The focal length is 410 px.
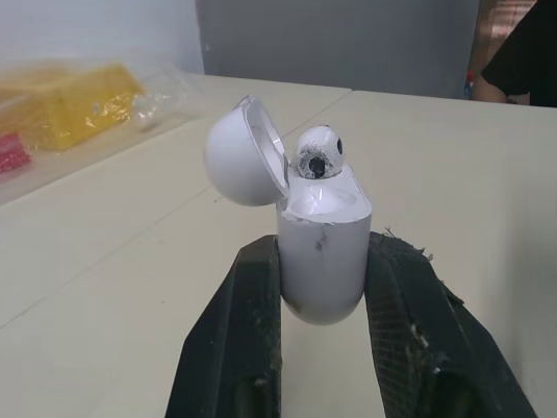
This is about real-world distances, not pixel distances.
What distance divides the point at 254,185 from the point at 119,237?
24.5cm

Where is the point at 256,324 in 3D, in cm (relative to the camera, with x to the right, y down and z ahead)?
(-0.3, 1.9, 6.5)

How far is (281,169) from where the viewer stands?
8.4 cm

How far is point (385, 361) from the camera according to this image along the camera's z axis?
0.073m

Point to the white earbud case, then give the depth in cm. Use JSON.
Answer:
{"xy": [320, 222], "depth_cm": 7.6}

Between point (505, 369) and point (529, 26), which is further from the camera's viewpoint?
point (529, 26)

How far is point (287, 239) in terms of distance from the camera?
0.082 metres

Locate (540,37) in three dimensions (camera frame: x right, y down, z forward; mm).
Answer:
(587, -384, 878)

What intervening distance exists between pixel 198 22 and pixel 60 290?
770 mm

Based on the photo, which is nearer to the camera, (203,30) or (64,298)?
(64,298)

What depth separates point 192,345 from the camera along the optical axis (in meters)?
0.065

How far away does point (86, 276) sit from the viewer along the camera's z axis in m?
0.259

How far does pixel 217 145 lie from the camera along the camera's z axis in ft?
0.266

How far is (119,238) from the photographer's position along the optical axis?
11.66 inches

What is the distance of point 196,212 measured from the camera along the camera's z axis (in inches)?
12.65

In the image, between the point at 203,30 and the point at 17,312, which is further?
the point at 203,30

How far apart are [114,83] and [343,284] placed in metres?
0.495
